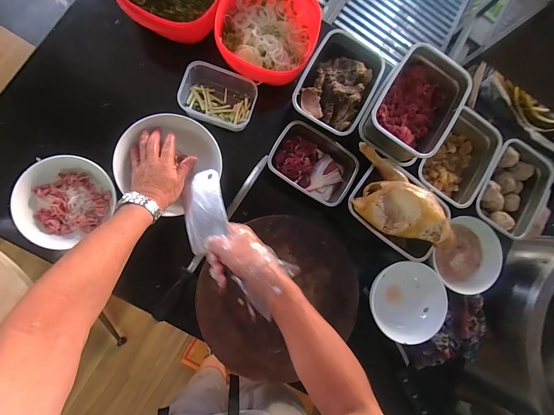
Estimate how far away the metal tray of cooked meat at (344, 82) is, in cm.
58.1
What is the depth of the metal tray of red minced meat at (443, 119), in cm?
54.5
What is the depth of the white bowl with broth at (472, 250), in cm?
60.8
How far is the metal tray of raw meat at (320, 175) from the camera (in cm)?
60.3
